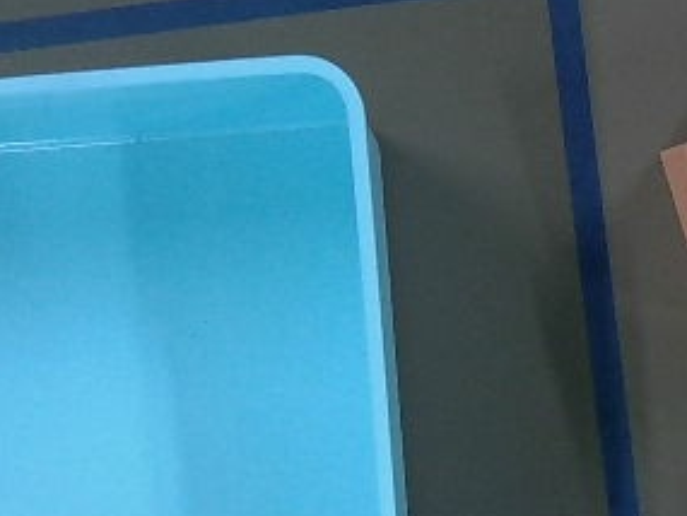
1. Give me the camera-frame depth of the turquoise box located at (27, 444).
0.393 metres
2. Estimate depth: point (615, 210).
0.360 metres
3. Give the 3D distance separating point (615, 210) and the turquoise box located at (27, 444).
0.213 metres
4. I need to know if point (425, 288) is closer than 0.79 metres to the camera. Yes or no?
yes
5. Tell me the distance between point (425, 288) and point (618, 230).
0.066 metres
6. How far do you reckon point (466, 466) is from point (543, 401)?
0.034 metres
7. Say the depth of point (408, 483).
0.377 metres
